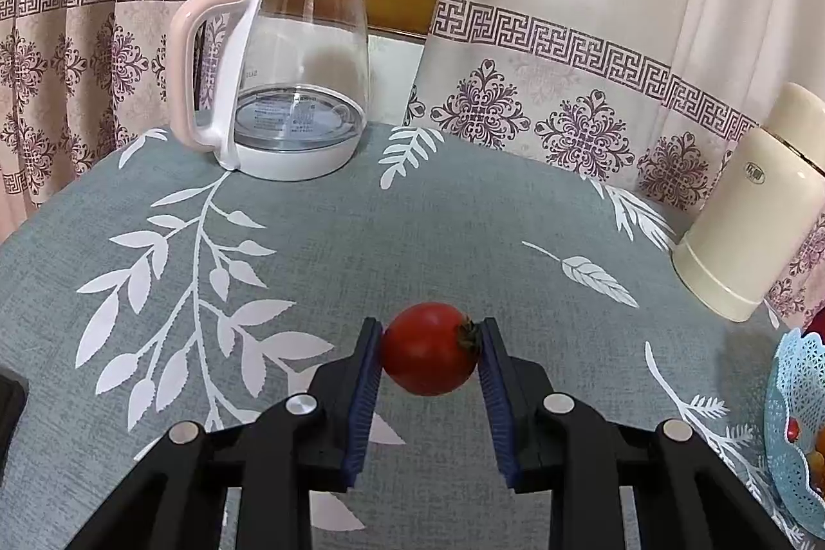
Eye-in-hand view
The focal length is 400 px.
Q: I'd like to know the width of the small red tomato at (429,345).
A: 2.8 cm
